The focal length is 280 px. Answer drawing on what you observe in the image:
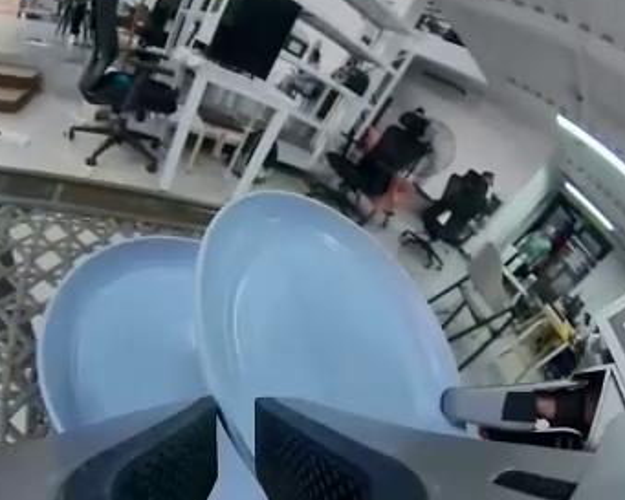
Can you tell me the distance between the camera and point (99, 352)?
164 millimetres

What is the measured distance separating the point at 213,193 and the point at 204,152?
59.4cm

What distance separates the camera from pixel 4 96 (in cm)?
102.6

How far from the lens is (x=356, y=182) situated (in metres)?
2.579

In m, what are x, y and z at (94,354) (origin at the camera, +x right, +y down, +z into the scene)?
(-0.162, 0.081, 0.160)

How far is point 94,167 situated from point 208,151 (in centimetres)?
107.3

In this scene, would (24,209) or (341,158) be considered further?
(341,158)

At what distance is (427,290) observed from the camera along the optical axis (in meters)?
2.797

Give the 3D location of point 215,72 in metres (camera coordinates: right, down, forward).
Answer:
(-0.419, -0.871, 1.165)

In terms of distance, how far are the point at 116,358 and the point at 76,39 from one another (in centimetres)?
410.9

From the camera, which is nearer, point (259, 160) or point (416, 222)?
point (259, 160)

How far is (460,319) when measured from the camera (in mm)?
2681

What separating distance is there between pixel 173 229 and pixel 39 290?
0.194m

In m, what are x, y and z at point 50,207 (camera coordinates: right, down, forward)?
(-0.307, -0.057, 0.236)

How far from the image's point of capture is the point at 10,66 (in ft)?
3.713

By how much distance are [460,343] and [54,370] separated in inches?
110.38

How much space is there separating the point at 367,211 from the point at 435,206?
2.676 ft

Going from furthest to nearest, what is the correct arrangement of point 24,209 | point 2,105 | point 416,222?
1. point 416,222
2. point 2,105
3. point 24,209

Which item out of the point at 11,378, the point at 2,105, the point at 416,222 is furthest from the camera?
the point at 416,222

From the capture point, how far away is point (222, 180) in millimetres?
1940

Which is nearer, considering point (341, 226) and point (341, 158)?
point (341, 226)

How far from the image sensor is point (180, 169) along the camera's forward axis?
5.660 feet

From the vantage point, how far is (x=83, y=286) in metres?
0.174
